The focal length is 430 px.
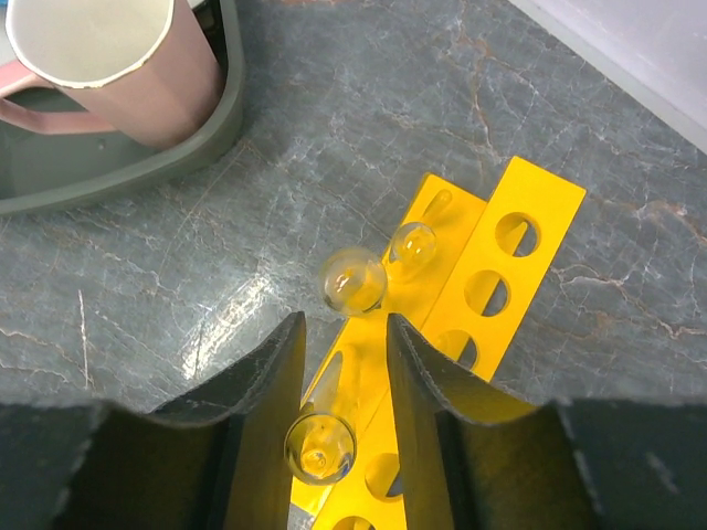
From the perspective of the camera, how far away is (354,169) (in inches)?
12.04

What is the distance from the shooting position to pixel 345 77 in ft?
1.030

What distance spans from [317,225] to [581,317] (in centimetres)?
18.8

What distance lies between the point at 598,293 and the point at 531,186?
12.5cm

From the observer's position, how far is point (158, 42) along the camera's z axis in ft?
0.653

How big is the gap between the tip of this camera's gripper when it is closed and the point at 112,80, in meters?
0.161

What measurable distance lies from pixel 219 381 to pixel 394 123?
0.852 feet

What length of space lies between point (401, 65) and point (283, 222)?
143mm

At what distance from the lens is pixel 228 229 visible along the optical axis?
0.305 m

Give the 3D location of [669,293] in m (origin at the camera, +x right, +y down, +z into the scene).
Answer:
(0.212, 0.018, 0.285)

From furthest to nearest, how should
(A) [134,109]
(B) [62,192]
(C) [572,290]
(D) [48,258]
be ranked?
1. (D) [48,258]
2. (C) [572,290]
3. (B) [62,192]
4. (A) [134,109]

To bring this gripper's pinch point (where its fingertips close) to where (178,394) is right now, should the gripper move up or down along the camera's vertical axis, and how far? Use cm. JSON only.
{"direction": "down", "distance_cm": 6.7}

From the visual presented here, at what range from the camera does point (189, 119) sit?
0.255 meters

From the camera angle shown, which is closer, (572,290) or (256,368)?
(256,368)

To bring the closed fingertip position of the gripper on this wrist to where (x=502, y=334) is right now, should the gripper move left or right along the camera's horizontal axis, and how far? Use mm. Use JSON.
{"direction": "right", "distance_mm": 71}

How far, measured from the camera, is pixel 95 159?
12.37 inches

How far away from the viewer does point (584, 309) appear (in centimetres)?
28.6

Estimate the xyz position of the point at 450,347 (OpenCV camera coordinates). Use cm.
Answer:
(4.7, 3.9, 20.6)

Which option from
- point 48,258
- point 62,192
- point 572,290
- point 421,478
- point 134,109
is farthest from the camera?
point 48,258

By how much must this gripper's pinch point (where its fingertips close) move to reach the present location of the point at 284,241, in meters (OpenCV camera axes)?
(-0.045, -0.038, 0.153)

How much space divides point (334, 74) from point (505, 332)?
223mm

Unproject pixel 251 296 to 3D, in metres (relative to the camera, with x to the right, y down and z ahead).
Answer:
(-0.069, 0.021, 0.299)

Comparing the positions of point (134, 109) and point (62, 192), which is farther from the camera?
point (62, 192)

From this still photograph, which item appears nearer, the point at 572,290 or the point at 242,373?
the point at 242,373

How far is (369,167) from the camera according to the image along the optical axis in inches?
12.02

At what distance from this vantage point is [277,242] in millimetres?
302

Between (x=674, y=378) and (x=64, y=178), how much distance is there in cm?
44.4
